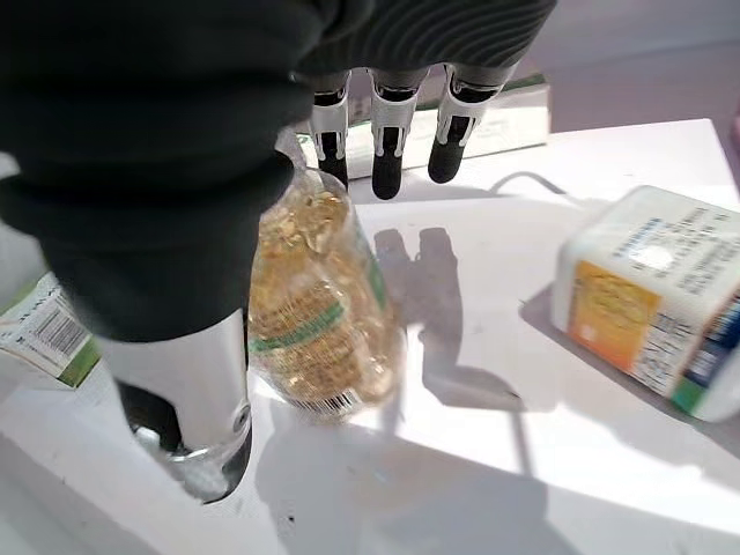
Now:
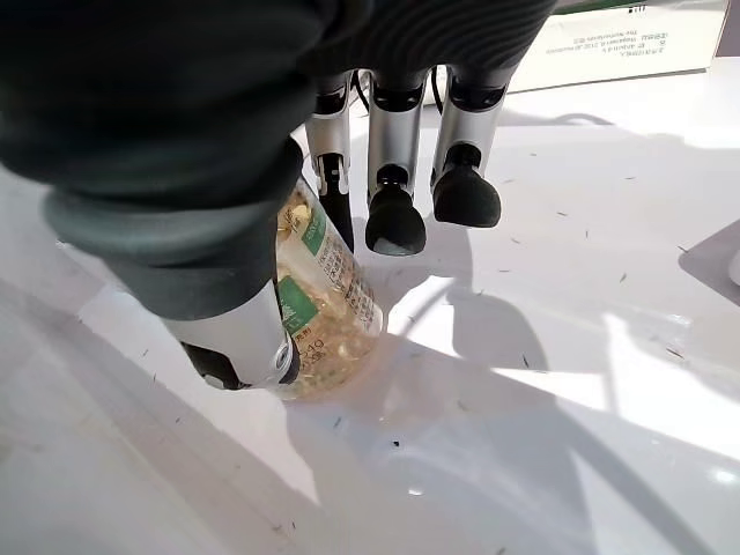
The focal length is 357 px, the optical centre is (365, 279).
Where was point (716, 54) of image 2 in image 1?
[550, 132]
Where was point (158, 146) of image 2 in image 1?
on the gripper
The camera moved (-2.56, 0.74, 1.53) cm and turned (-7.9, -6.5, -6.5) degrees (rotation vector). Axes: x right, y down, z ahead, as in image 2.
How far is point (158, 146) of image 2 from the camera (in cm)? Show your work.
Same point in image 1: it moves with the camera, so can't triangulate
Estimated depth: about 4.2 cm
